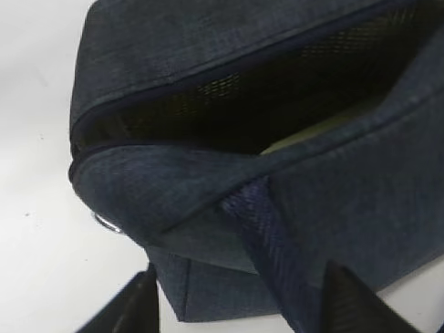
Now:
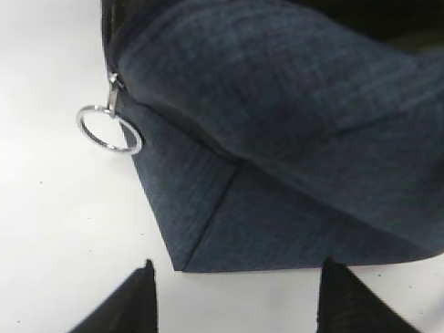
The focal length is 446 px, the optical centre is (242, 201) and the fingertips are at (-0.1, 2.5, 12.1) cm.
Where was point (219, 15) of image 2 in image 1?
[104, 165]
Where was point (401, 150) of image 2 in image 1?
[209, 236]
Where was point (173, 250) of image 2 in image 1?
[173, 305]
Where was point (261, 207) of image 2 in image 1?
[213, 270]
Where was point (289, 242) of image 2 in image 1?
[247, 294]
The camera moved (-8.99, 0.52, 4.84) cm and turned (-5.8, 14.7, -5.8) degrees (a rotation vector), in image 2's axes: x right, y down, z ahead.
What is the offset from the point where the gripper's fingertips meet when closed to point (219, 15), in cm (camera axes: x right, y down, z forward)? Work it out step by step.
Same point in image 1: (104, 165)
Lens distortion: small
Without the rotation = (104, 165) rotated by (5.8, -14.7, 5.8) degrees = (-31, 89)
Shift in x = -31 - 219 = -250 px
Pixels from centre = -31 - 242 = -273 px
Depth = (focal length × move right - pixels from centre × move ahead) / shift = (446 × (-8.99) - (-273) × 4.84) / (-250) = (-4009.54 - (-1321.32)) / (-250) = -2688.22 / (-250) = 10.8 cm
Right of the camera = (x - centre x) × depth / focal length = (219 - 242) × 10.8 / 446 = -0.6 cm
Down from the camera = (y - centre y) × depth / focal length = (15 - 201) × 10.8 / 446 = -4.5 cm
From the fingertips = (right, down, depth) - fingertips = (-0.6, -4.5, 10.8) - (-0.1, 2.5, 12.1) = (-0.5, -7.0, -1.3) cm
Between the fingers? no
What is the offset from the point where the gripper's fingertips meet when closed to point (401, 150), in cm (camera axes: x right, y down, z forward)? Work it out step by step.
Same point in image 1: (209, 236)
Lens distortion: small
Without the rotation = (209, 236) rotated by (5.8, -14.7, 5.8) degrees = (88, 182)
Shift in x = 88 - 401 = -313 px
Pixels from centre = 88 - 242 = -154 px
Depth = (focal length × move right - pixels from centre × move ahead) / shift = (446 × (-8.99) - (-154) × 4.84) / (-313) = (-4009.54 - (-745.36)) / (-313) = -3264.18 / (-313) = 10.4 cm
Right of the camera = (x - centre x) × depth / focal length = (401 - 242) × 10.4 / 446 = 3.7 cm
Down from the camera = (y - centre y) × depth / focal length = (150 - 201) × 10.4 / 446 = -1.2 cm
From the fingertips = (right, down, depth) - fingertips = (3.7, -1.2, 10.4) - (-0.1, 2.5, 12.1) = (3.8, -3.7, -1.7) cm
Between the fingers? no
